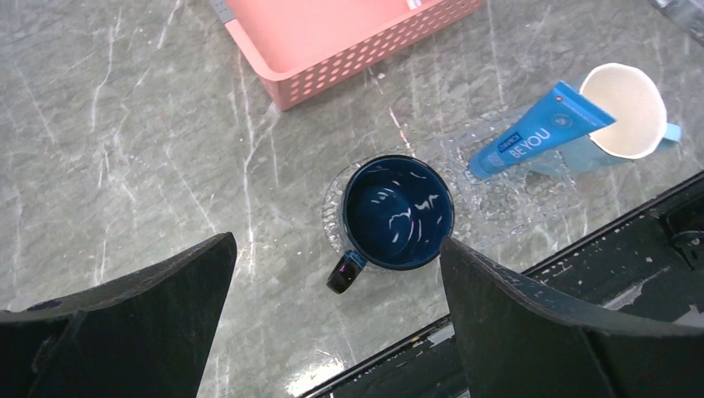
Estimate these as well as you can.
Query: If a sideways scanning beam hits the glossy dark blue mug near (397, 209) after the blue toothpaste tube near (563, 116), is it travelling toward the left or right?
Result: Left.
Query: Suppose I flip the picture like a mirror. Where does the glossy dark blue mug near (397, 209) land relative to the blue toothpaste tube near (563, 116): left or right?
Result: Right.
